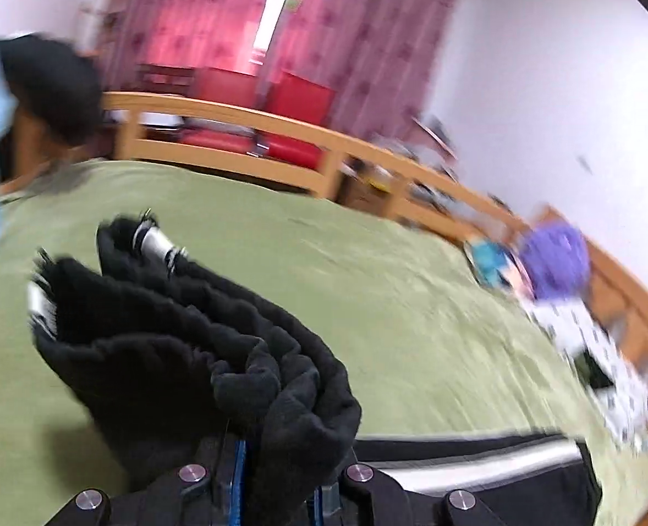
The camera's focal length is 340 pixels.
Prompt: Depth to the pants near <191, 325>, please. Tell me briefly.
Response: About 0.112 m from the camera.

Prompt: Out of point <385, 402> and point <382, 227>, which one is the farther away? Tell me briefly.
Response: point <382, 227>

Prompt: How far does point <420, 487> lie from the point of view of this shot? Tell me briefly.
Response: Depth: 0.318 m.

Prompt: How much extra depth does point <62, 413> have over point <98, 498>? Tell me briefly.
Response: Just about 0.197 m.

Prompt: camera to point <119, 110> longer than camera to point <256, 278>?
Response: yep

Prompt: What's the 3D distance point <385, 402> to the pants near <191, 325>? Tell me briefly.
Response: Close to 0.403 m.

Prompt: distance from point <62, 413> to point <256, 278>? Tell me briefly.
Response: About 0.413 m.

